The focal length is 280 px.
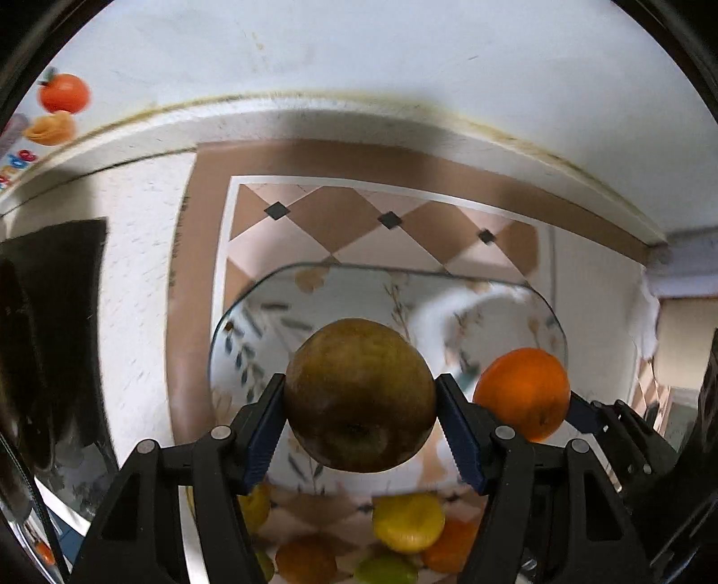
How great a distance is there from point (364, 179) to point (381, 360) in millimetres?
149

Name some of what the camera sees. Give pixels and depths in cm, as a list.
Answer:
- brownish-green apple (361,395): 9.1 cm

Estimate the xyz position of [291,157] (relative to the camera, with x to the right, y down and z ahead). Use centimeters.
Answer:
(-5.4, -11.3, 18.5)

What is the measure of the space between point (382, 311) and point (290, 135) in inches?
5.92

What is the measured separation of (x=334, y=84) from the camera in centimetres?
13.4

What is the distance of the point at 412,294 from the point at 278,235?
4.01 inches

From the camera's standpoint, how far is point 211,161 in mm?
177

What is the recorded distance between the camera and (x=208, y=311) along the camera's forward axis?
0.178 m

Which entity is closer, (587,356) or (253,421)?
(253,421)

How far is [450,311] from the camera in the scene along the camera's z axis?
190mm

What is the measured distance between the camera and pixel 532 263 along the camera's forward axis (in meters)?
0.213

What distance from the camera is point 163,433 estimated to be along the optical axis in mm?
171

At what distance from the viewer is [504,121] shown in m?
0.148

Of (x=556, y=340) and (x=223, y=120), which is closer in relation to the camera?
(x=223, y=120)

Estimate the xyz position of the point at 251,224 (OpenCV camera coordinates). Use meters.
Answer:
(-0.079, -0.058, 0.182)

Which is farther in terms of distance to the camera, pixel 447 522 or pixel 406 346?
pixel 447 522

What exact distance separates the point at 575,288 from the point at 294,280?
27.0 centimetres

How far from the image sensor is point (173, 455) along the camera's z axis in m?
0.064
